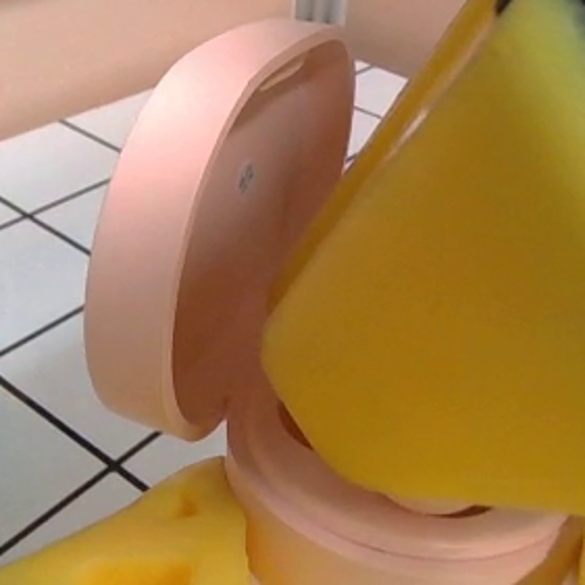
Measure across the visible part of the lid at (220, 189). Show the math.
Actual size ≈ 4.3 cm
Opposite edges: (132, 416), (286, 21)
Apparent size = √((286 - 132)² + (416 - 21)²) = 424 px
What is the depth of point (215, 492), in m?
0.080
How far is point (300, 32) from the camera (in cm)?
8.7
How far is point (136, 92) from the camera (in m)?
0.728
